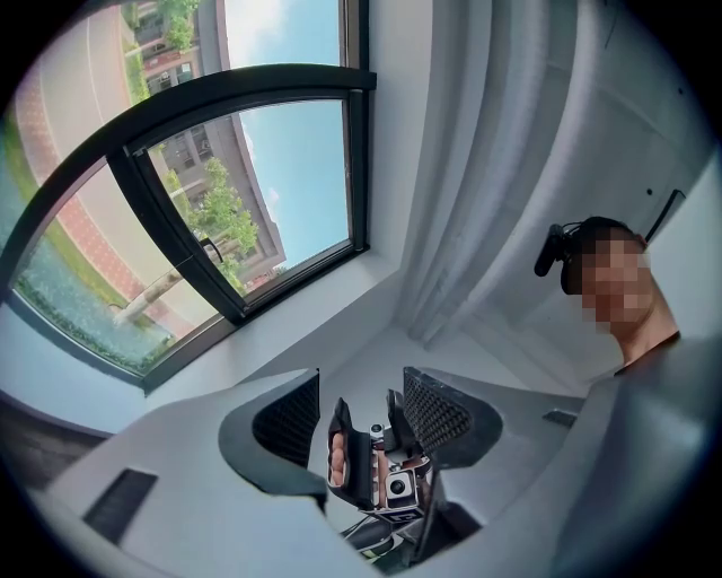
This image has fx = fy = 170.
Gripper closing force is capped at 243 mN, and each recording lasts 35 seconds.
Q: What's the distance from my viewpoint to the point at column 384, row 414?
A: about 132 centimeters
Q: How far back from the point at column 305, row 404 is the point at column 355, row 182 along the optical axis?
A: about 57 centimeters
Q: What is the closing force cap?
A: The closing force is capped at 243 mN.
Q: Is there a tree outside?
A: Yes, there is.
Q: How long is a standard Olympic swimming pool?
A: 50 metres.
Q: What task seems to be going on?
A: Someone appears to be handling a gripper device fitted with cameras.
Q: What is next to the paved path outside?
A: A strip of green grass.
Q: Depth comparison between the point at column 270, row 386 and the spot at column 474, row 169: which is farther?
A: the spot at column 474, row 169
